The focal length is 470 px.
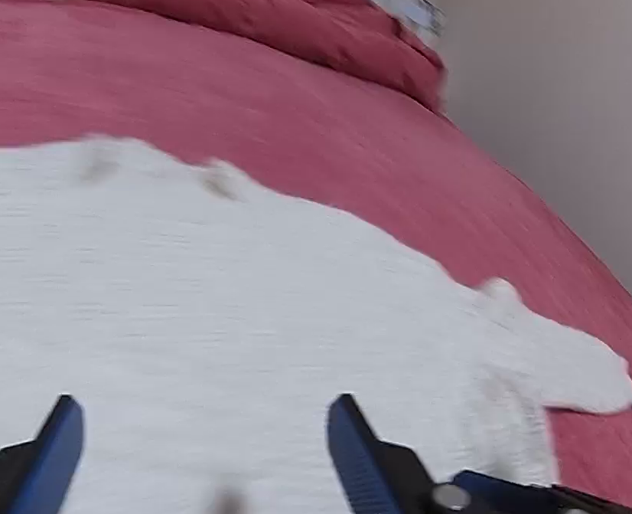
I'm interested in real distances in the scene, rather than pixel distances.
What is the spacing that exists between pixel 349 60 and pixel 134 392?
3.877 feet

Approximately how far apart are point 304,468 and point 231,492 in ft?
0.13

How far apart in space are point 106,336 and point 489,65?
2146 mm

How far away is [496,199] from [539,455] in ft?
2.25

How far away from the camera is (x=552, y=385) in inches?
15.37

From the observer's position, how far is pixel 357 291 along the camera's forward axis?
0.32 m

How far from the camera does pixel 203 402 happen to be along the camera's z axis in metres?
0.20

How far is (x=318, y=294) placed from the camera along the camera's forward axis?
0.29 meters

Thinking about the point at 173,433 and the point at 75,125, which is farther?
the point at 75,125

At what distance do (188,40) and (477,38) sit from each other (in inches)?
66.98

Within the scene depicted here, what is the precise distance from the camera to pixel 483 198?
0.81 meters

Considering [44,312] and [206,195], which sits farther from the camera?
[206,195]

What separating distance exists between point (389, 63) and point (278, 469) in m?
1.31

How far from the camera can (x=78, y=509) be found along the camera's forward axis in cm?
13.4

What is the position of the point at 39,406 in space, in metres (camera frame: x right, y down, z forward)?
(-0.106, 0.059, 0.152)

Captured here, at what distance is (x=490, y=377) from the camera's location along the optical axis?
0.32 meters

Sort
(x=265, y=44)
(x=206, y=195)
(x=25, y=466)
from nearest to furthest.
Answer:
(x=25, y=466), (x=206, y=195), (x=265, y=44)

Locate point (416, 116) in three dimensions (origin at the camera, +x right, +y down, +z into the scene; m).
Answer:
(0.268, -0.352, 1.138)

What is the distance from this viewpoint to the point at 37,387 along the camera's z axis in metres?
0.16

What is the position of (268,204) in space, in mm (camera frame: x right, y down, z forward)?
(-35, -39, 349)

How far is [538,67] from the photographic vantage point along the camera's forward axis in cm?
170.1

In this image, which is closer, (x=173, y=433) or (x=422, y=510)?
(x=422, y=510)

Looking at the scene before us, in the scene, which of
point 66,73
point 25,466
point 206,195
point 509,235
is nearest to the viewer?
point 25,466
